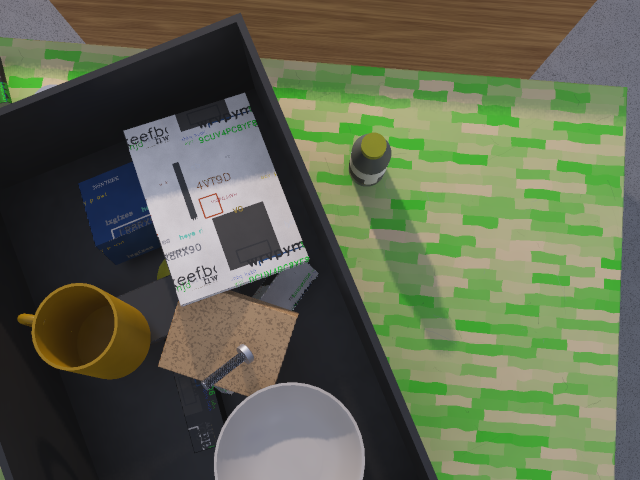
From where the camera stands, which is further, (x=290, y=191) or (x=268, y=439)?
(x=290, y=191)

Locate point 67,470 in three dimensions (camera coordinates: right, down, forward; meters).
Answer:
(-0.299, 0.273, 0.832)

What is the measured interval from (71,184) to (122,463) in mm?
378

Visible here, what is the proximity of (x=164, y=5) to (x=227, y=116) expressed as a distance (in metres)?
0.584

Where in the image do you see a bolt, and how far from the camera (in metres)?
(229, 366), 0.768 metres

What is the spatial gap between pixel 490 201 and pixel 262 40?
2.269 feet

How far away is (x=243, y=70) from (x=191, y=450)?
0.497 metres

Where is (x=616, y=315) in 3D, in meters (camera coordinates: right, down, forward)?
(0.397, 0.101, 0.941)

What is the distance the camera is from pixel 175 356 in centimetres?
79.8

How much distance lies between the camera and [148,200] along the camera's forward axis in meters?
0.802

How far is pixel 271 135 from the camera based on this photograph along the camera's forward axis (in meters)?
0.966

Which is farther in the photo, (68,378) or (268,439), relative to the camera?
(68,378)

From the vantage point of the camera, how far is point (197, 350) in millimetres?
797

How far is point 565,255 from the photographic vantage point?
0.950 m

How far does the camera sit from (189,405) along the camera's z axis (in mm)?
886

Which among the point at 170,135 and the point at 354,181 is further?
the point at 354,181

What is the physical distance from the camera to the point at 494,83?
978mm

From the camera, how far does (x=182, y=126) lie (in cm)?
83.0

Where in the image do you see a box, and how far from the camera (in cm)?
[220, 335], 79.4 cm
